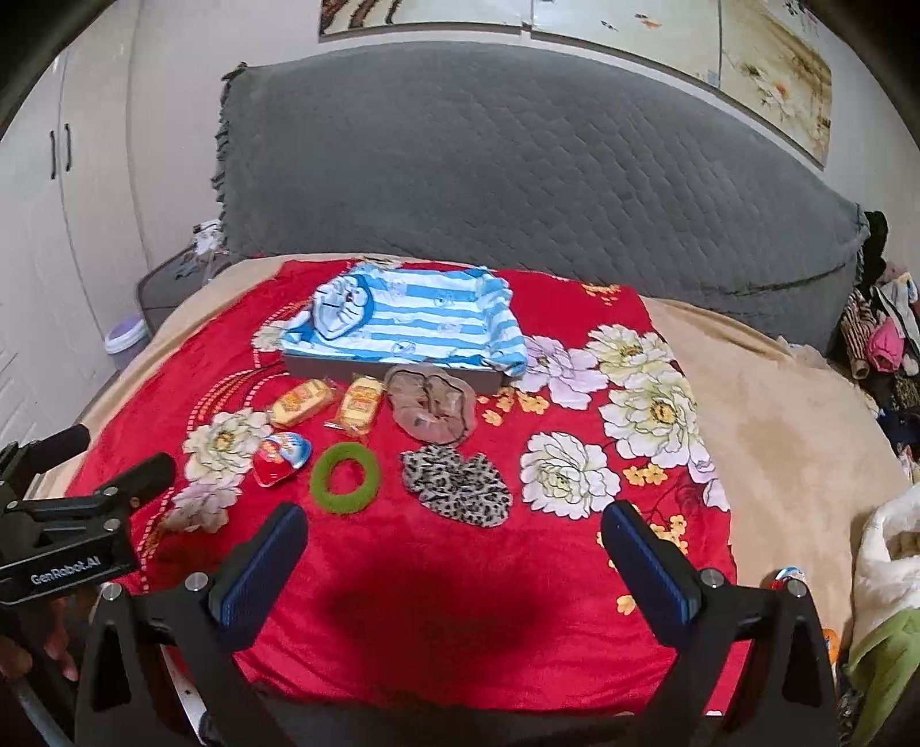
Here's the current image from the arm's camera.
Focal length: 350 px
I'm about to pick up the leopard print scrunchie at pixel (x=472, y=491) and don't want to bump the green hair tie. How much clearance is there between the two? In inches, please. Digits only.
1.2
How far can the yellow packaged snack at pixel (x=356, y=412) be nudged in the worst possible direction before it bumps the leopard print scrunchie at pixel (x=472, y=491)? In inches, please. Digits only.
3.3
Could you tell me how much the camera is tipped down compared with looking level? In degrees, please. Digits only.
39
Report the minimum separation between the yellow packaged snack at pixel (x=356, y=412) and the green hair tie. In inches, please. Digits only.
0.9
